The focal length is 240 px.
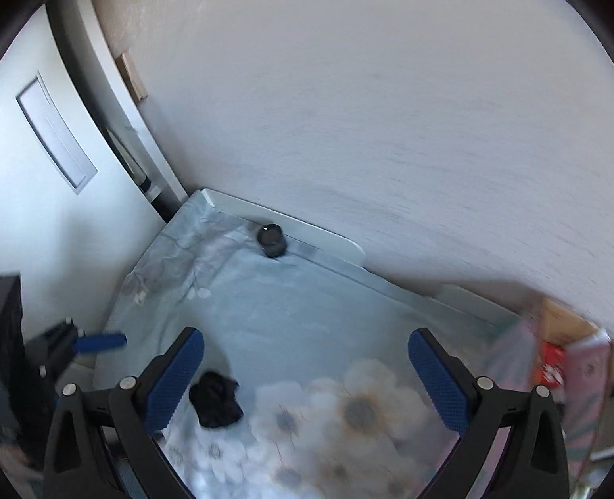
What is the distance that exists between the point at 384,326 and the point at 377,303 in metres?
0.028

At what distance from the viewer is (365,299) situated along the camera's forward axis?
0.268m

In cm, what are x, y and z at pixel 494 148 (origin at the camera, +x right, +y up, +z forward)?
(13.7, 7.5, 12.7)

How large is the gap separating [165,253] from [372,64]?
1.120 feet

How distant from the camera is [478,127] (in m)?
0.124

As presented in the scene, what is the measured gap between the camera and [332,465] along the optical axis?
172 millimetres

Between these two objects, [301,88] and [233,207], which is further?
[233,207]

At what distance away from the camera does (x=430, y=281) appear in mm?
268

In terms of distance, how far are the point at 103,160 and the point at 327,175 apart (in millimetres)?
315

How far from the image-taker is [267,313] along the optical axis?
269 mm

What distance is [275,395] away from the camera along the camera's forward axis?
0.716ft

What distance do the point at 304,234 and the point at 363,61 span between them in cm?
21.7

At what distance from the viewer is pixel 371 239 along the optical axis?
27.4cm

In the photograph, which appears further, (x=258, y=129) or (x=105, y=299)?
(x=105, y=299)

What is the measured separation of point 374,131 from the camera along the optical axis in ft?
0.576

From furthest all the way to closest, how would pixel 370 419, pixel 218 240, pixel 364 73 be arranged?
pixel 218 240 > pixel 370 419 > pixel 364 73

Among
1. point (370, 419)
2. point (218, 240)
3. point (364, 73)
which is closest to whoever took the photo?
point (364, 73)

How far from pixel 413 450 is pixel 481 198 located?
25.3 cm

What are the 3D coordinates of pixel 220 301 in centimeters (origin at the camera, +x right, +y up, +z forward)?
(-10.5, -6.3, 27.8)

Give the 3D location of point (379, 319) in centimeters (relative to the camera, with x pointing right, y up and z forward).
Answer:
(8.1, -7.6, 25.4)

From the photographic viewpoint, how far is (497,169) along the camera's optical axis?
5.36 inches

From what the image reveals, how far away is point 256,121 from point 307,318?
0.690ft

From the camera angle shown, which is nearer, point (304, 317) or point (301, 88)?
point (301, 88)
